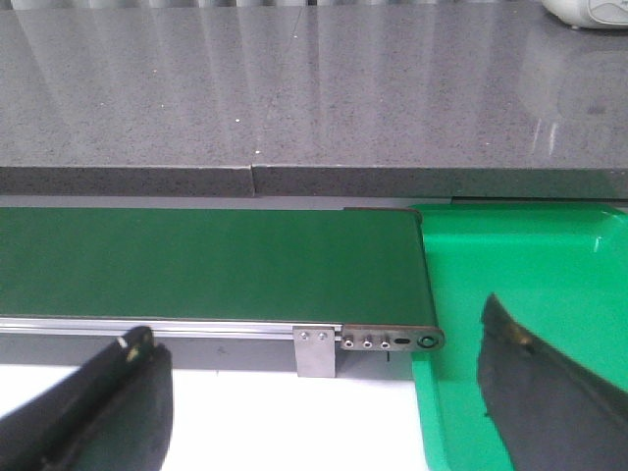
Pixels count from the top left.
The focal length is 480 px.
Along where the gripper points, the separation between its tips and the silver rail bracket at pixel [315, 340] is 23.8 cm.
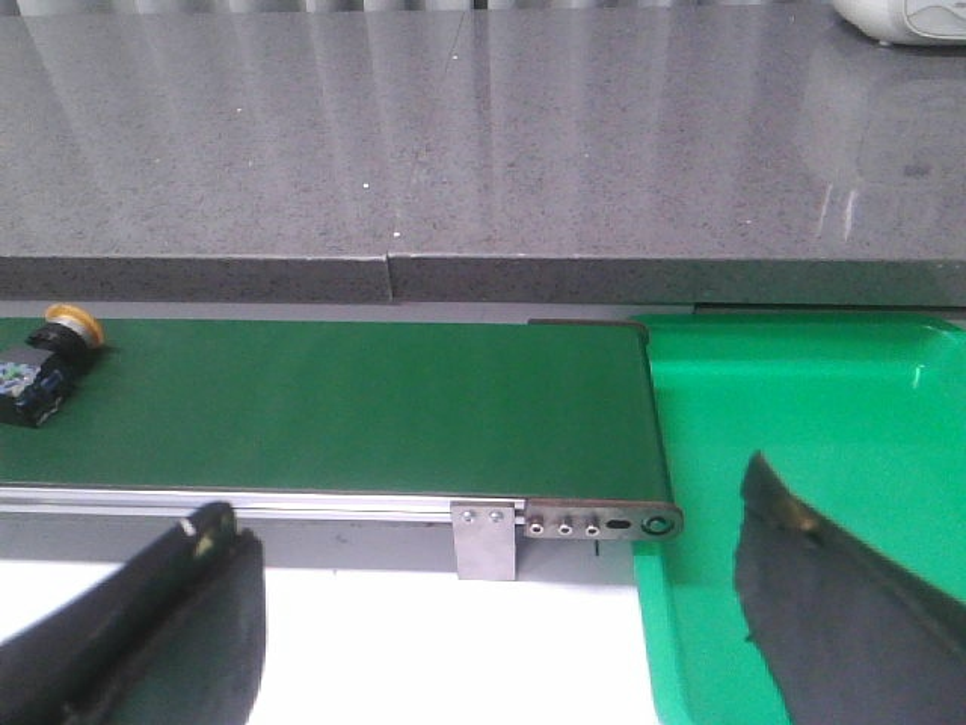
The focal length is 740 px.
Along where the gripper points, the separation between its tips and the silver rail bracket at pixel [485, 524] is 23.9 cm.
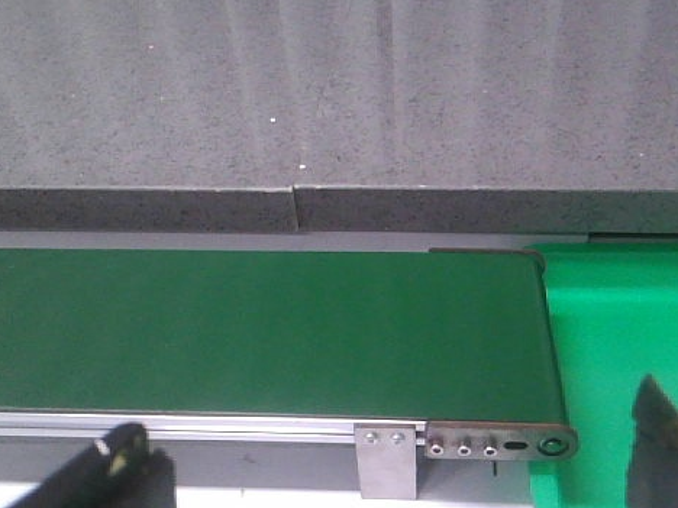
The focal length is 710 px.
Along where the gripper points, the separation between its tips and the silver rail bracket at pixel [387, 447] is 23.9 cm.
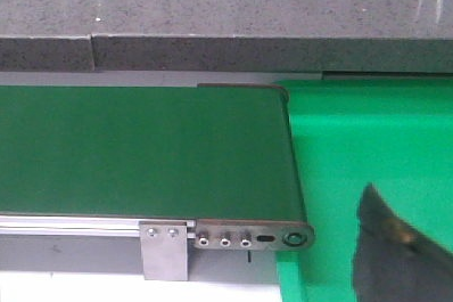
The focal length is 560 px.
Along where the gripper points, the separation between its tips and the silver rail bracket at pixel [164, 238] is 23.9 cm.
